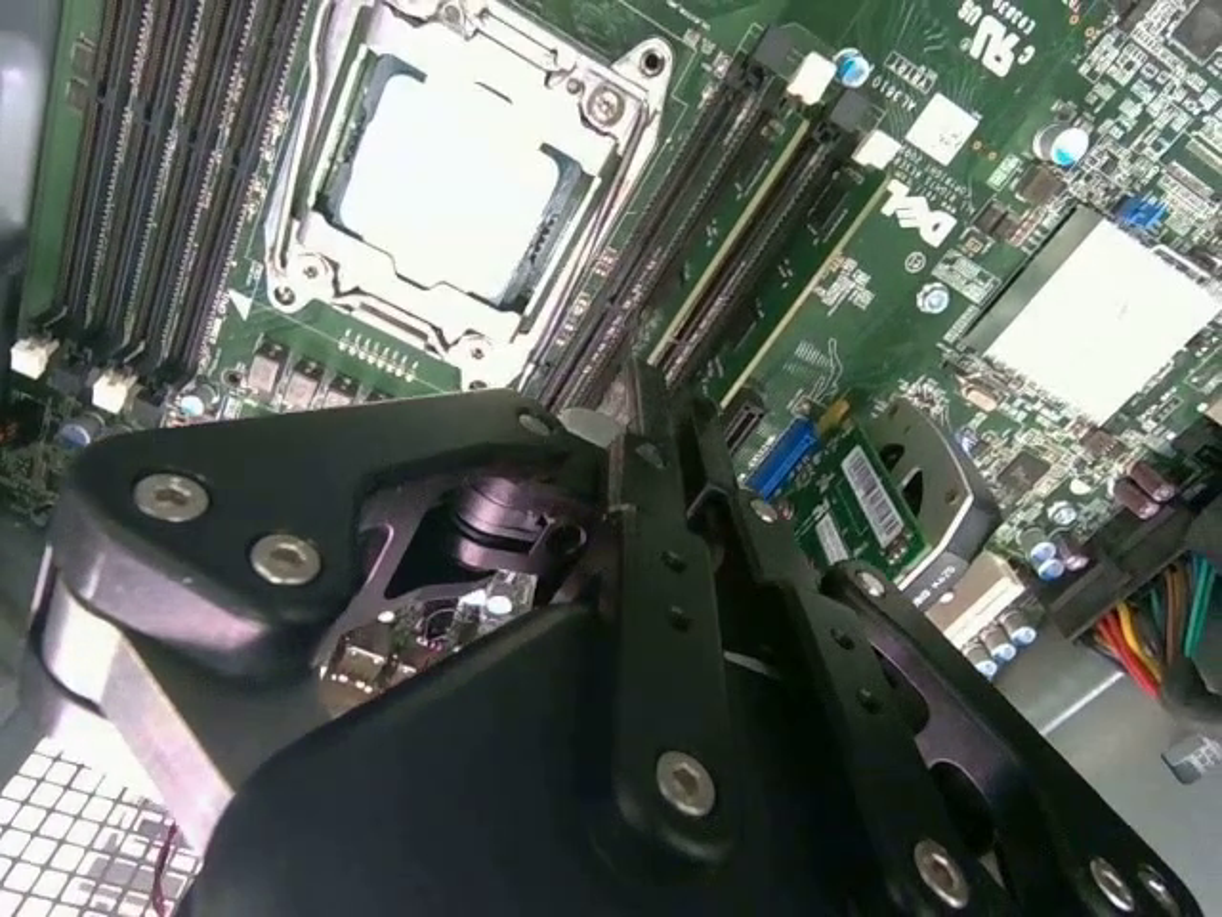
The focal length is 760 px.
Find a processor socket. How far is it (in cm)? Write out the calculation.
Pixel: (461, 172)
Edge pixels: (294, 142), (609, 225)
Size in the image = sqrt((609 - 294)^2 + (225 - 142)^2) = 326 px
Physical size ≈ 7.7 cm
Depth = focal length * physical size / size in the image = 760 * 7.7 / 326 = 18.0 cm
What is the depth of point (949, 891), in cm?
6.5
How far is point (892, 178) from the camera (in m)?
0.182
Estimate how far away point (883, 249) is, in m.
0.191
